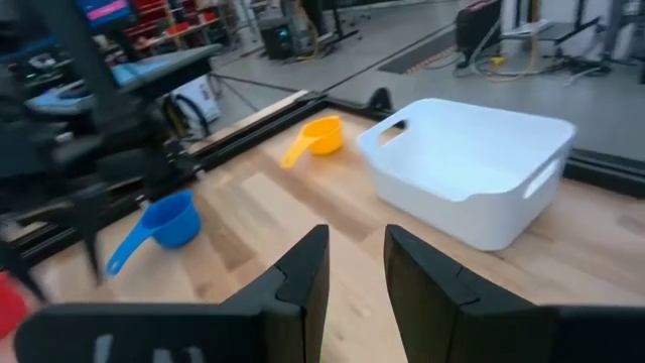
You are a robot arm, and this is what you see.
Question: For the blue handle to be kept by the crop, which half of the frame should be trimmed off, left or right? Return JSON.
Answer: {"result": "right"}

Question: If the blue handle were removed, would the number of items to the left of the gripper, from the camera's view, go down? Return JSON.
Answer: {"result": "yes"}

